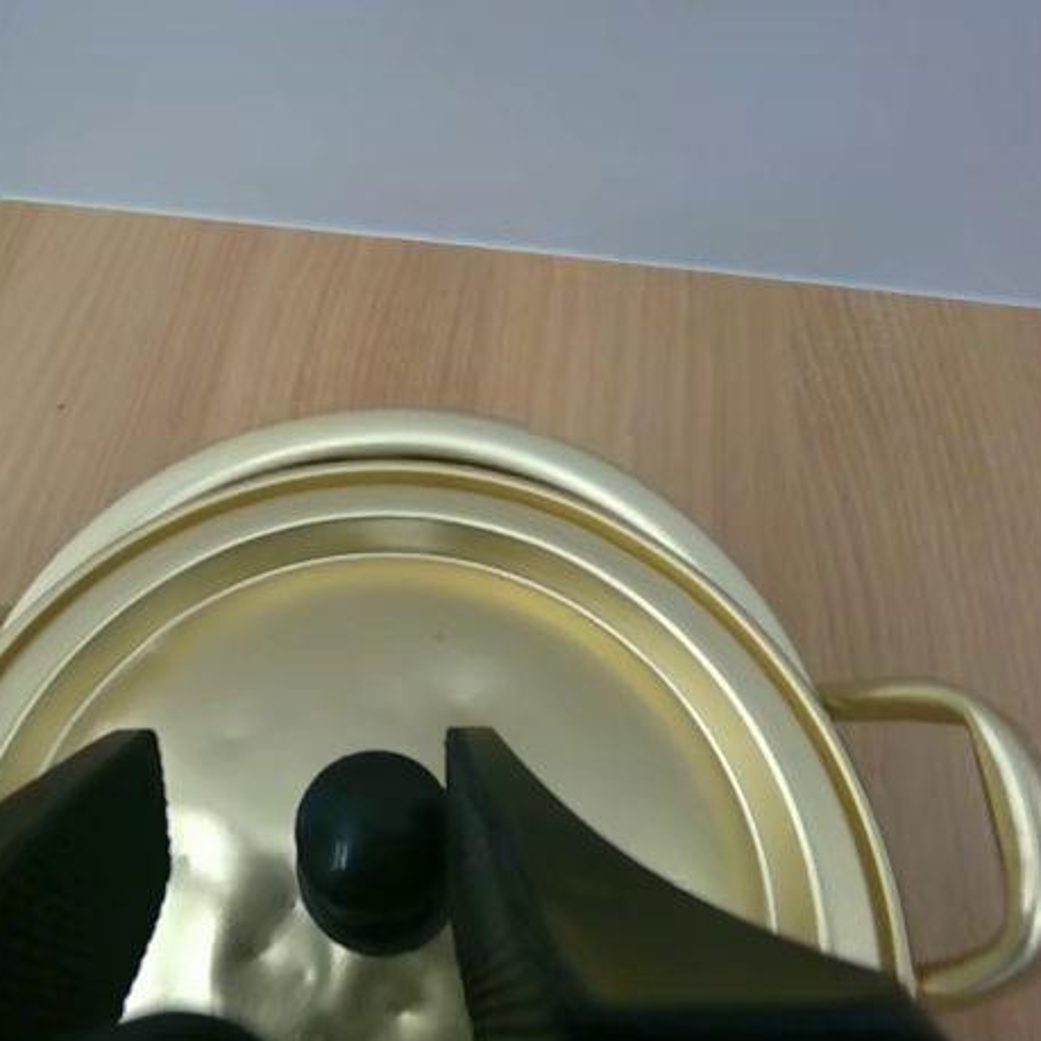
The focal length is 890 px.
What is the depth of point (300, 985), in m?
0.13
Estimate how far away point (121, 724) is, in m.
0.15
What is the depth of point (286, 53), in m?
0.25
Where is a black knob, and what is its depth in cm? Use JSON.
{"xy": [373, 844], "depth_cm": 11.9}
